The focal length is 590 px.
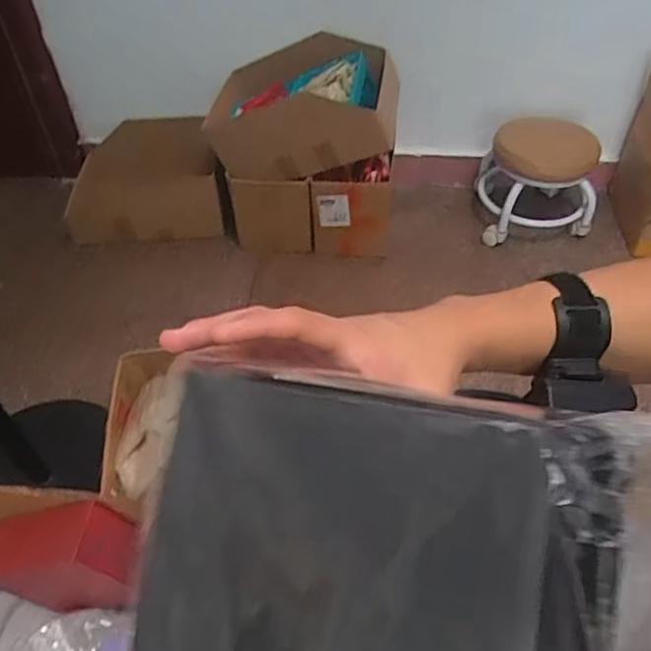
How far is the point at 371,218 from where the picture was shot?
1.547 metres

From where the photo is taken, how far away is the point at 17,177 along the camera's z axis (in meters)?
1.838

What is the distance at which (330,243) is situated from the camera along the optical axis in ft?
5.291

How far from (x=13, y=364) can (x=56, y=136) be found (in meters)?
0.832

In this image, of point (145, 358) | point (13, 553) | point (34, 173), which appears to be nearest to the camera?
point (13, 553)

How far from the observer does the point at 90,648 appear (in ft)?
2.224

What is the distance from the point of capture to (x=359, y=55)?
1505mm

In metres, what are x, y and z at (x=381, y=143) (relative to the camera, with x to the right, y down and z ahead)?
(0.138, -0.449, 1.459)

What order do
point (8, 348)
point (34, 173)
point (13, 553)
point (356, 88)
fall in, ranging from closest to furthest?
point (13, 553) < point (8, 348) < point (356, 88) < point (34, 173)

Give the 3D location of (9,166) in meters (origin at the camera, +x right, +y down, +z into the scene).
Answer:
(-0.973, -0.490, 1.819)

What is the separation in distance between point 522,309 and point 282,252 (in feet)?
4.229

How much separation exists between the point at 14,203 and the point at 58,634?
4.916 feet

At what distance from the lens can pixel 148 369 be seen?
1135mm

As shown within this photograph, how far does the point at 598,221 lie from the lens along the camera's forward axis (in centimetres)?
167.5

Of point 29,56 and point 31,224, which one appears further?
point 31,224

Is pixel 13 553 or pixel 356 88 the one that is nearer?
pixel 13 553

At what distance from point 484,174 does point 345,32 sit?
60.7 centimetres

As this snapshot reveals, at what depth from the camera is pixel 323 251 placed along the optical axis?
1.629m

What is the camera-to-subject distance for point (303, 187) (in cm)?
148.7

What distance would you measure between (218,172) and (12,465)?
858mm

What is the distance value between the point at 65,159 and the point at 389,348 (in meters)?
1.863

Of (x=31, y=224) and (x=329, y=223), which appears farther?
(x=31, y=224)

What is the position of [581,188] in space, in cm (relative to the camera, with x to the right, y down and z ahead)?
(68.8, -36.7, 158.8)
